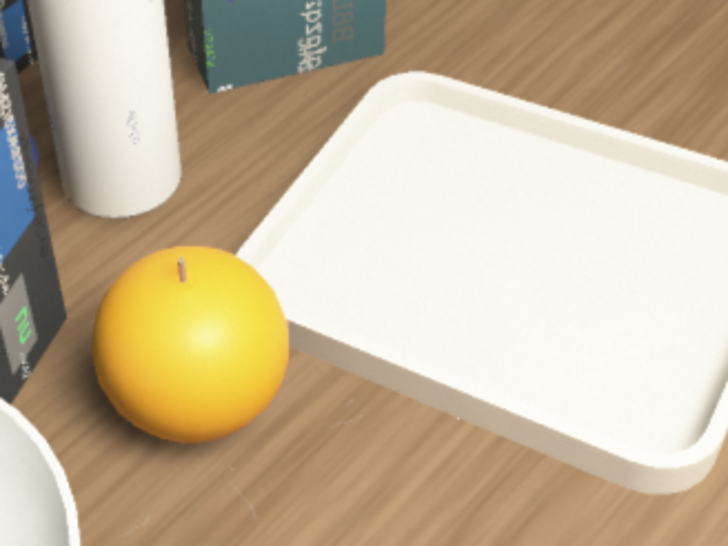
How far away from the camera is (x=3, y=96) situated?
434mm

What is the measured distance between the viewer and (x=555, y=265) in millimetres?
552

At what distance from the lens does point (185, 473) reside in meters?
0.480

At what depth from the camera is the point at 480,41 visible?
661mm

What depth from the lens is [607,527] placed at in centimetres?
47.1

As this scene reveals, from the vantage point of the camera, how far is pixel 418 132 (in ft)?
1.996
